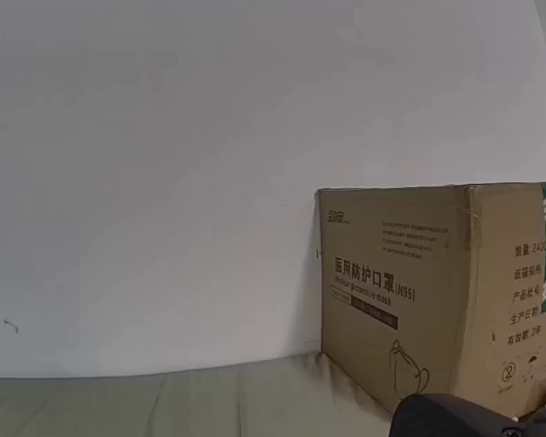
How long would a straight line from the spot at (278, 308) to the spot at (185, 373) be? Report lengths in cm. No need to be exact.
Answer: 33
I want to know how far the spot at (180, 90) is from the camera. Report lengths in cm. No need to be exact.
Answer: 104
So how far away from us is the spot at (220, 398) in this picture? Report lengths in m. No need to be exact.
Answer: 0.89
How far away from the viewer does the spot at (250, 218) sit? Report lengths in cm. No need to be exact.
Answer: 112
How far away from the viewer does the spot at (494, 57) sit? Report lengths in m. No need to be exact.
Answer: 1.41
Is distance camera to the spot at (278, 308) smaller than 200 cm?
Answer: Yes
